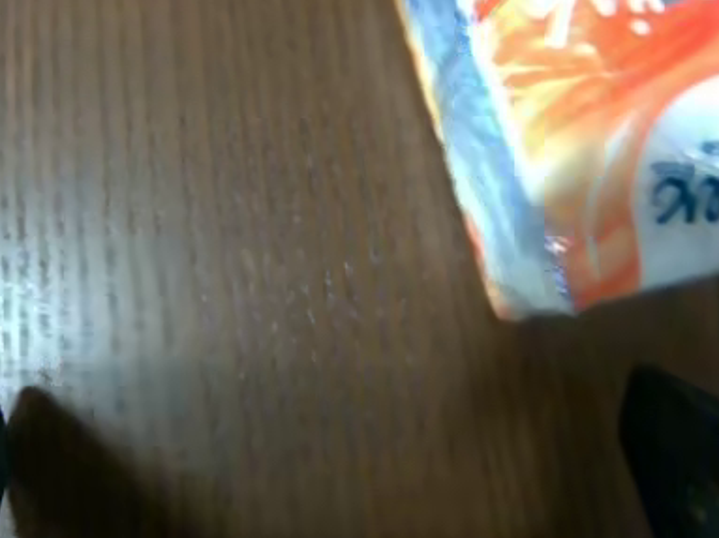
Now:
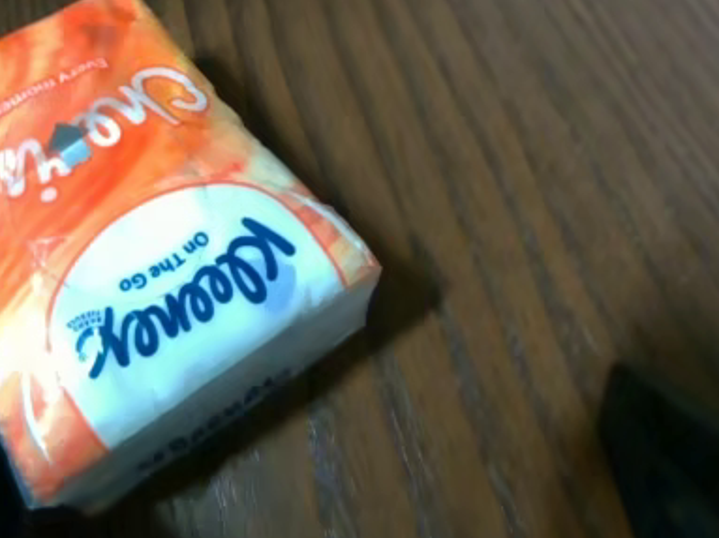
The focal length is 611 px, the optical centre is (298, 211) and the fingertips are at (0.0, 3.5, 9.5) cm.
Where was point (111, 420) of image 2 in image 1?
[660, 265]
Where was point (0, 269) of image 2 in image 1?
[568, 83]
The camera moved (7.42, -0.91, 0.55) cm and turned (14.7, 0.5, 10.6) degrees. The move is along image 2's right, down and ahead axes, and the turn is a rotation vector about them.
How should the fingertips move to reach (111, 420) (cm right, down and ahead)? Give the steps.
In image 1: (660, 265)
Lens distortion: small
Corrected for the turn = (660, 265) rotated by (-14.7, -0.5, -10.6) degrees = (687, 357)
Parallax in x = 687 - 111 = 576 px
Pixels from centre = 687 - 298 = 389 px
Depth = (focal length * move right - pixels from centre * move ahead) / parallax = (611 * 7.42 - 389 * 0.55) / 576 = (4533.62 - 213.95) / 576 = 4319.67 / 576 = 7.5 cm
Right of the camera = (x - centre x) * depth / focal length = (111 - 298) * 7.5 / 611 = -2.3 cm
Down from the camera = (y - centre y) * depth / focal length = (420 - 211) * 7.5 / 611 = 2.6 cm
Offset = (right, down, depth) - fingertips = (-2.3, 2.6, 7.5) - (0.0, 3.5, 9.5) = (-2.3, -0.9, -2.0) cm
Is that point where the fingertips would close? maybe
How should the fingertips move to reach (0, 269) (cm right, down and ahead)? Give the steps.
In image 1: (568, 83)
Lens distortion: small
Corrected for the turn = (568, 83) rotated by (-14.7, -0.5, -10.6) degrees = (541, 196)
Parallax in x = 541 - 0 = 541 px
Pixels from centre = 541 - 298 = 243 px
Depth = (focal length * move right - pixels from centre * move ahead) / parallax = (611 * 7.42 - 243 * 0.55) / 541 = (4533.62 - 133.65) / 541 = 4399.97 / 541 = 8.1 cm
Right of the camera = (x - centre x) * depth / focal length = (0 - 298) * 8.1 / 611 = -4.0 cm
Down from the camera = (y - centre y) * depth / focal length = (269 - 211) * 8.1 / 611 = 0.8 cm
Offset = (right, down, depth) - fingertips = (-4.0, 0.8, 8.1) - (0.0, 3.5, 9.5) = (-4.0, -2.7, -1.4) cm
Is that point where the fingertips would close? no
